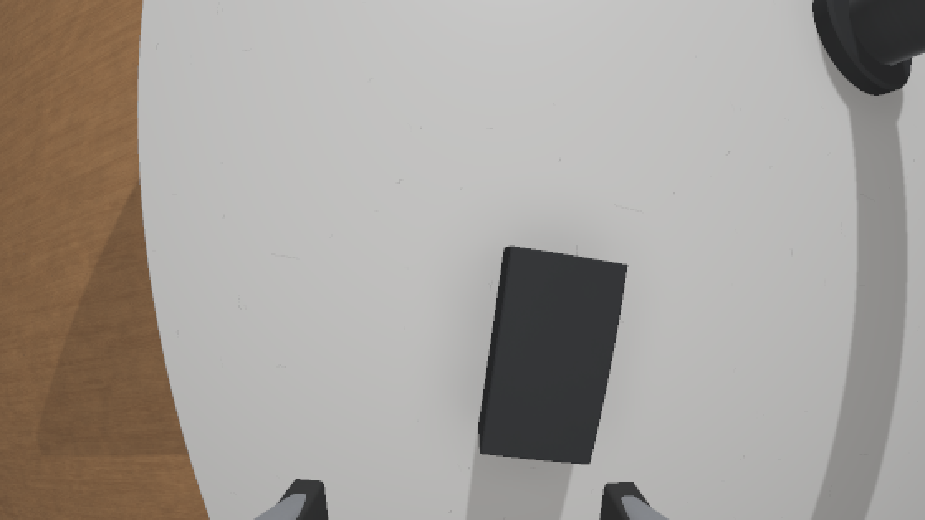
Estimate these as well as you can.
Of the surface at 651,42 and the box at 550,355, which do my fingertips lie closer to?
the box
Along the gripper's pointing direction, would the surface at 684,121 lie beyond a 8 centimeters advance? Reply YES or NO.
YES
The surface at 684,121: lateral and vertical shift needed to align the TCP?
12.2 centimeters right, 14.5 centimeters up
